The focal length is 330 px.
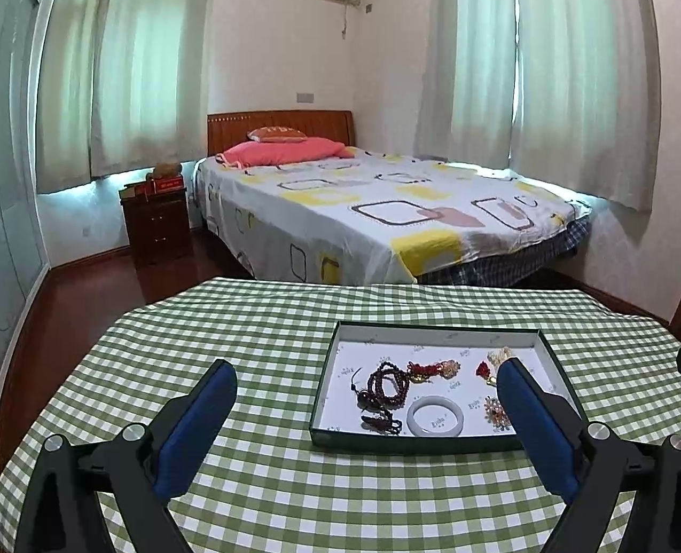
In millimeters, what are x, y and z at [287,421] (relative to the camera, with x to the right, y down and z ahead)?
(-67, 174, 366)

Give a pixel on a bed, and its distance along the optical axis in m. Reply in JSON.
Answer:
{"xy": [367, 206], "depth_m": 0.993}

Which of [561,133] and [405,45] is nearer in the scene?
[561,133]

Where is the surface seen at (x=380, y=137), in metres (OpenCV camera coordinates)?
(0.328, -1.202, 2.667)

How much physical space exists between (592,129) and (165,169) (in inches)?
101.39

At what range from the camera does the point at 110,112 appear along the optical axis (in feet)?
5.271

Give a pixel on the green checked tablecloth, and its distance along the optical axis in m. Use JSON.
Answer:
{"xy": [367, 515], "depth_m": 0.254}

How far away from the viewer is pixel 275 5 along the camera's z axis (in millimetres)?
2034

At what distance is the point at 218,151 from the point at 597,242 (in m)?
2.606

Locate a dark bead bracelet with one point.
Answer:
(386,387)

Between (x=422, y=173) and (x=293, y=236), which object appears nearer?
(x=293, y=236)

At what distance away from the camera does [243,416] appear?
372 millimetres

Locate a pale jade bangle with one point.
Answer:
(435, 415)

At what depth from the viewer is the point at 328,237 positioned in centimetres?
87.3

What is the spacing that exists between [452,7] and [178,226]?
2.387 metres

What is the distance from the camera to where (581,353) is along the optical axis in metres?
0.442

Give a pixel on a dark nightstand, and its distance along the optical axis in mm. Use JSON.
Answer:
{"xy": [156, 224], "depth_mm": 1909}

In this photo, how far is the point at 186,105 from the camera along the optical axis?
1948 mm

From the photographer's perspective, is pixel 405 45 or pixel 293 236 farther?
pixel 405 45

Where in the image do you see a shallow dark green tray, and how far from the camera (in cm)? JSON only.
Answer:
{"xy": [410, 444], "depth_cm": 30.8}

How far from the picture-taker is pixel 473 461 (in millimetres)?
300

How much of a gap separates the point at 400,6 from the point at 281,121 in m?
1.432

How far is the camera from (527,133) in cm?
153.4
